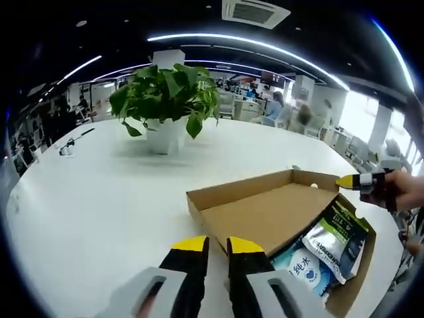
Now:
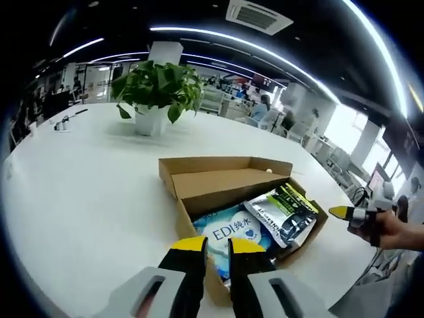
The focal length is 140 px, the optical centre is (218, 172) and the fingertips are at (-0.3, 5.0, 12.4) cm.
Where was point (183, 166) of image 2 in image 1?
[216, 197]
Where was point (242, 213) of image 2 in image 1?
[300, 251]
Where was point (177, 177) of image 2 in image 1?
[211, 212]
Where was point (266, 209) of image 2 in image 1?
[324, 241]
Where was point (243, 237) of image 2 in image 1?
[304, 281]
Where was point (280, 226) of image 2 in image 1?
[339, 259]
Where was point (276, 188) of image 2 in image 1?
[328, 210]
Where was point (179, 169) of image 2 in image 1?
[211, 202]
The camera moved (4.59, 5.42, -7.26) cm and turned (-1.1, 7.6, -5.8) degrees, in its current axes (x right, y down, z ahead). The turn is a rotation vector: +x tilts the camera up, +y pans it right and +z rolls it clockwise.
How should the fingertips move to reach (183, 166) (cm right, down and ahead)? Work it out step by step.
Same point in image 1: (216, 197)
Lens distortion: small
Without the rotation = (216, 197) rotated by (1.1, -7.6, 5.8) degrees = (195, 193)
Disparity in y = 193 − 166 = 27 px
Pixels from centre = 193 − 172 = 21 px
Depth = (focal length × move down − pixels from centre × move ahead) ÷ disparity = (140 × 5.42 − 21 × (-7.26)) ÷ 27 = (758.8 − (-152.46)) ÷ 27 = 911.26 ÷ 27 = 33.8 cm
Right of the camera = (x − centre x) × depth ÷ focal length = (183 − 218) × 33.8 ÷ 140 = -8.4 cm
Down from the camera = (y − centre y) × depth ÷ focal length = (166 − 172) × 33.8 ÷ 140 = -1.4 cm
Offset = (right, down, depth) − fingertips = (-8.4, -1.4, 33.8) − (-0.3, 5.0, 12.4) = (-8.1, -6.4, 21.4) cm
Between the fingers? no
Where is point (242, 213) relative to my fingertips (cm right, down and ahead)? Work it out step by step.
Same point in image 1: (300, 251)
Lens distortion: too large to triangulate
Depth ≈ 25.3 cm
Right of the camera ≈ 4.6 cm
Down from the camera ≈ 7.7 cm
Offset = (right, down, depth) − fingertips = (4.6, 7.7, 25.3) − (-0.3, 5.0, 12.4) = (4.9, 2.7, 12.9) cm
Between the fingers? no
